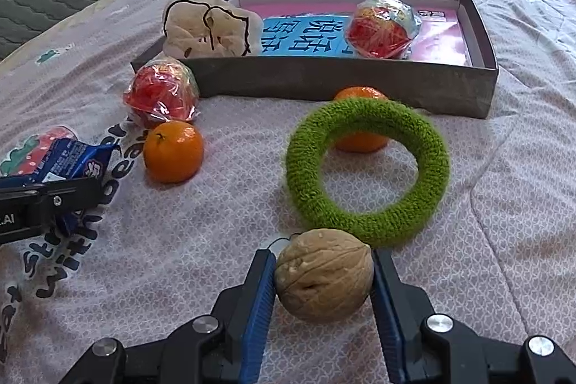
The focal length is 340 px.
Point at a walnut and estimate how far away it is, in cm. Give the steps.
Pixel: (324, 273)
Endpoints: (312, 323), (334, 229)
Span in the image = √((334 − 312)² + (323 − 229)²) = 97 px
Actual span ≈ 3.1 cm
Distance = focal length × actual span / span in the image = 340 × 3.1 / 97 = 10.9 cm
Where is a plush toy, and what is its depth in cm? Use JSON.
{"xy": [207, 25], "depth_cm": 28.2}
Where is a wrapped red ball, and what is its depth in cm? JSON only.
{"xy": [383, 28], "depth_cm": 23.7}
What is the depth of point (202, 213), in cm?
17.2
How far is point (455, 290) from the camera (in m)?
0.133
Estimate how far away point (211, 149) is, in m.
0.205
